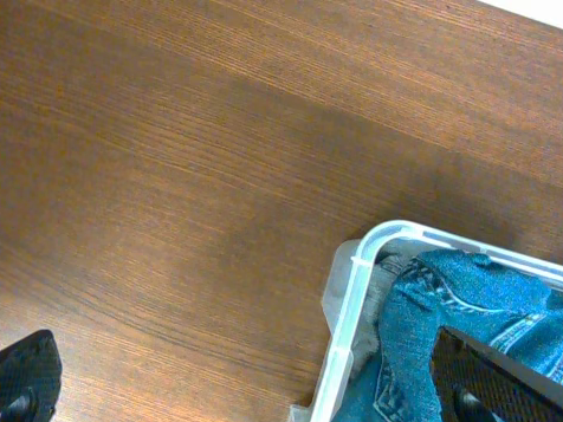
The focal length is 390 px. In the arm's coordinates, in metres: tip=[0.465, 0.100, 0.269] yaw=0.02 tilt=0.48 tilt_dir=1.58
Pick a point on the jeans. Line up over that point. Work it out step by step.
Jeans: pixel (550, 329)
Going straight down, the gripper lands at: (245, 256)
Error right in the image: about 0.216 m
Error up in the image: about -0.040 m
Image right, in the arm's axes = (cos(yaw), sin(yaw)) = (cos(0.02), sin(0.02)) = (1.000, 0.020)
Image up, in the arm's axes = (-sin(yaw), cos(yaw)) = (-0.020, 1.000)
Move = error right * image right + error up * image up = 0.216 * (1.000, 0.020) + (-0.040) * (-0.020, 1.000) = (0.217, -0.036) m
Goal = tip + move = (0.465, 0.100) + (0.217, -0.036) = (0.682, 0.064) m
Distance to move = sqrt(0.217^2 + (-0.036)^2) = 0.220 m
Lined up before moving (within 0.02 m)? 0.220 >= 0.02, so no
